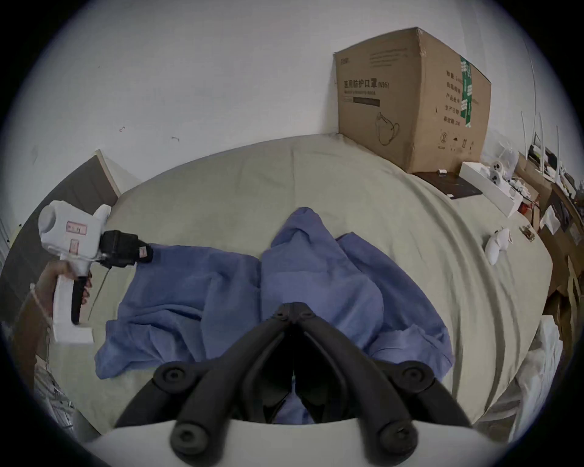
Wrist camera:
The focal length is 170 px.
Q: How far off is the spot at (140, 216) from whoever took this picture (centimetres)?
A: 45.6 centimeters
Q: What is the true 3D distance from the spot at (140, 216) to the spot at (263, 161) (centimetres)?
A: 49.5 centimeters
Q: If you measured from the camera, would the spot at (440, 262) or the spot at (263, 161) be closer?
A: the spot at (440, 262)
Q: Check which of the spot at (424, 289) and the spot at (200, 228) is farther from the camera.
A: the spot at (200, 228)
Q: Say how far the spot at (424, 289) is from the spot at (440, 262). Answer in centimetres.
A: 7.0 centimeters
